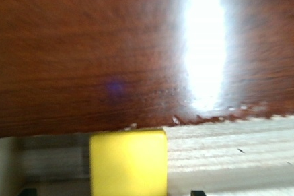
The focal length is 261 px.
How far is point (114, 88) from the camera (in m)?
0.122
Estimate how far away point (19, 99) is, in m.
0.121
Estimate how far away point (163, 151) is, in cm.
16.9
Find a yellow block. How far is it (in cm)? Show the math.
Position in the image: (128, 167)
Opposite edges: (89, 168), (167, 166)
Span in the image = √((167 − 89)² + (168 − 166)²) = 78 px
Physical span ≈ 5.1 cm
Depth = focal length × physical span ÷ span in the image = 261 × 5.1 ÷ 78 = 17.1 cm
